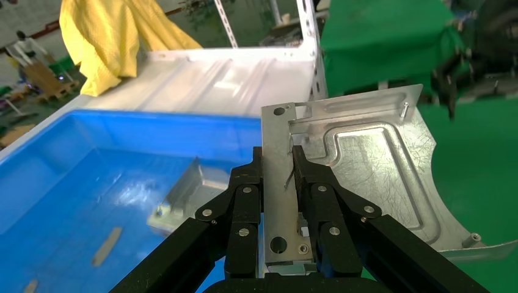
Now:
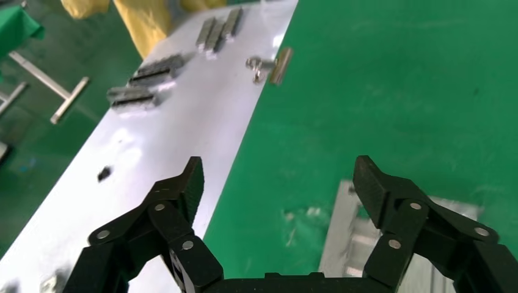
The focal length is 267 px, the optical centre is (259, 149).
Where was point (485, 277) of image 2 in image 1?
on the gripper
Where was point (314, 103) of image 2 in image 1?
out of view
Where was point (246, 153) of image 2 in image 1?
out of view
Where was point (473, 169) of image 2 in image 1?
out of view
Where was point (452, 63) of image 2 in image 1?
out of view
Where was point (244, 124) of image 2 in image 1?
out of view
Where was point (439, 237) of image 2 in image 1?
on the gripper
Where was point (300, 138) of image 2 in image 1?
out of view
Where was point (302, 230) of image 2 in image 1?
out of view
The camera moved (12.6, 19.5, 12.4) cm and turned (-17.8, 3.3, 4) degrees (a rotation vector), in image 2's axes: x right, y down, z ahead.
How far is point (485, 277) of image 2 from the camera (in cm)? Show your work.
Same point in image 1: it moves with the camera, so can't triangulate
Depth: about 8.1 cm
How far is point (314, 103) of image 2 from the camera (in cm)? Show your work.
Same point in image 1: out of view, so can't triangulate
Depth: about 32.6 cm
